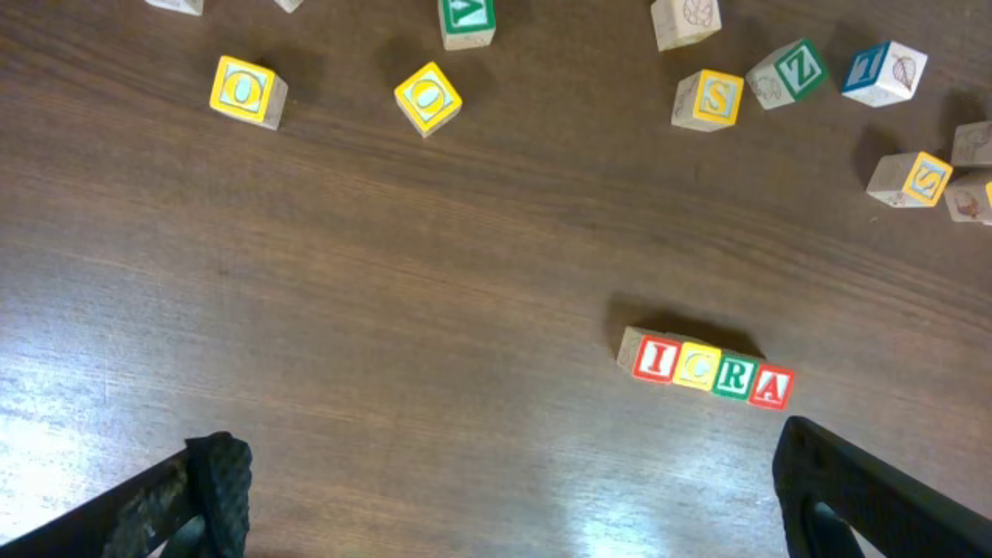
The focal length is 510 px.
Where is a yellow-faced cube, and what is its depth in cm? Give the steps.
Position in the image: (428, 99)
Edges: (411, 76), (445, 122)
Size in the image = sqrt((445 - 411)**2 + (122 - 76)**2) = 57 px
Actual size ~ 3.3 cm
Depth = focal length * actual size / size in the image = 510 * 3.3 / 57 = 29.5 cm
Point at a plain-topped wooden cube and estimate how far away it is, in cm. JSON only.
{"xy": [698, 24], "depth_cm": 31.8}
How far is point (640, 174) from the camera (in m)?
0.357
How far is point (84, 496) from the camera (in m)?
0.334
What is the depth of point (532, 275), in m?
0.356
